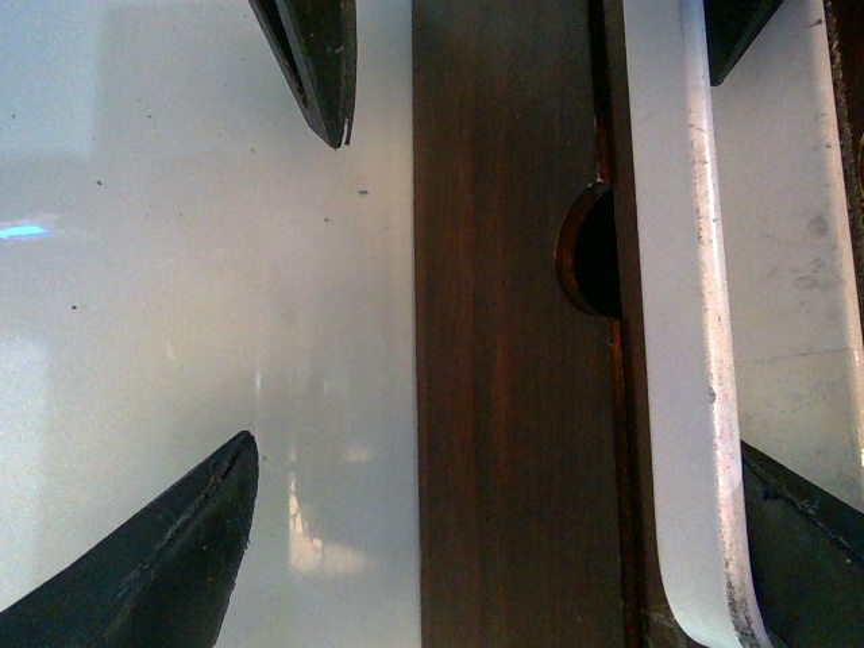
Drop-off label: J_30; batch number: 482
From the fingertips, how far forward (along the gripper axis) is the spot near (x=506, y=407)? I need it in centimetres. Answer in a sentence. For the fingertips to be even with the spot near (x=506, y=407), the arm must advance 6.9 centimeters.
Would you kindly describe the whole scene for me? This is a close-up view of a glossy, pale surface beside a dark brown panel with a wood-like grain and a curved cut-out. A white piece with a rounded corner and a worn edge runs along the right side. Dark gripper parts reach in from the top and bottom of the view.
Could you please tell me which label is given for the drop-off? The drop-off label is J_30.
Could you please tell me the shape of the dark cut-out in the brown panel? The cut-out is shaped like a half circle.
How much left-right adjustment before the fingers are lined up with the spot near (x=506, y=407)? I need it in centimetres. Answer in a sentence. The horizontal offset in the image from the tool tip to the spot near (x=506, y=407) is 1.7 centimeters to the right.
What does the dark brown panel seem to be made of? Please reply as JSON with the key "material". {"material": "wood"}
